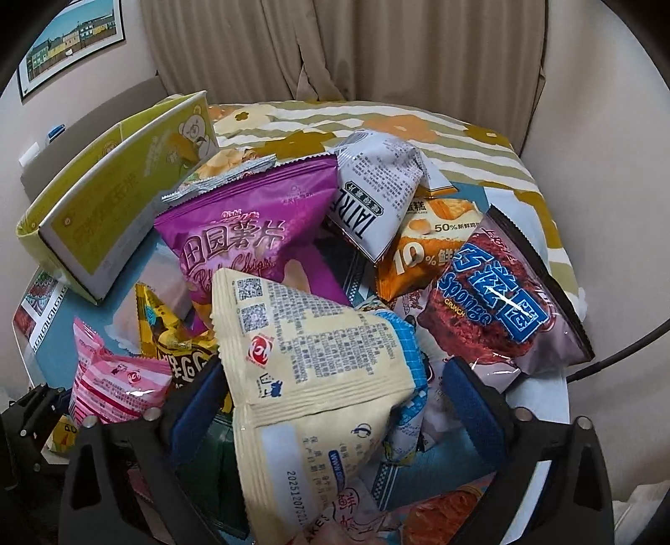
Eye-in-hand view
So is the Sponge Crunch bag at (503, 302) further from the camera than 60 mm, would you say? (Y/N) Y
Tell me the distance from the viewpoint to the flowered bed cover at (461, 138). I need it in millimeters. Somewhere near 753 mm.
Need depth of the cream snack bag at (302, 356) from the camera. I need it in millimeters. Roughly 97 mm.
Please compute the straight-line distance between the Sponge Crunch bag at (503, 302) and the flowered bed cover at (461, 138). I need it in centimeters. roughly 93.2 cm
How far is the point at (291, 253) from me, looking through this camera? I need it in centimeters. It's 14.7 cm away.
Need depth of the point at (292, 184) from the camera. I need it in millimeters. I'd estimate 148 mm.
